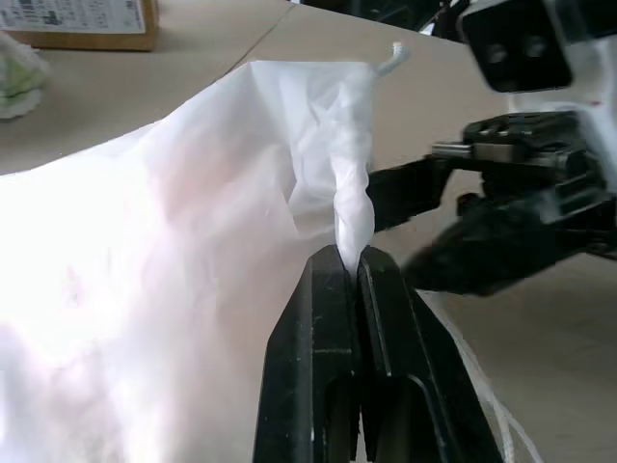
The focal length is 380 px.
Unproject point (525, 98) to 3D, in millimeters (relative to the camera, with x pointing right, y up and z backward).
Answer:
(86, 54, -150)

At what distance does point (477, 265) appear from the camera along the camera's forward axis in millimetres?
120

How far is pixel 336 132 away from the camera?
0.344 feet

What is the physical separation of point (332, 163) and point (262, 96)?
3.6 centimetres

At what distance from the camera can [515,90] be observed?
14.6 cm

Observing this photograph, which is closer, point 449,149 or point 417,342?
point 417,342

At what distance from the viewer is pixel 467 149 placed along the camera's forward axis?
0.152 metres

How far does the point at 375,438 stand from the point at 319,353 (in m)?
0.018

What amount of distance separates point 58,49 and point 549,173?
1.532ft

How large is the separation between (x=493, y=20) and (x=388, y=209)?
77 millimetres

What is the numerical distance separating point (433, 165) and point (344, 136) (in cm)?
7.6

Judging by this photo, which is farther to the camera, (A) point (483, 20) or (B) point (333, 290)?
(A) point (483, 20)

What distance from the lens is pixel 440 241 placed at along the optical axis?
0.123 meters

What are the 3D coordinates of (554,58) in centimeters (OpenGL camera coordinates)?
(8.5, 6.1, -13.1)

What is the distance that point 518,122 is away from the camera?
14.1 cm

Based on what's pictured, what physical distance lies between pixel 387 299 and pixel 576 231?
9.4cm

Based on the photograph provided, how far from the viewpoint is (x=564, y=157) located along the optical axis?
0.124 meters

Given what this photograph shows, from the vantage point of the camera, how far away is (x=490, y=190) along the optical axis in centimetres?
15.3

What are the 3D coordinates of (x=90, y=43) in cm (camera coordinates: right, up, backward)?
(-22.6, 19.7, -39.0)

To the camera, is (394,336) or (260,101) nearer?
(394,336)

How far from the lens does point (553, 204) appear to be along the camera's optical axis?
0.403 feet
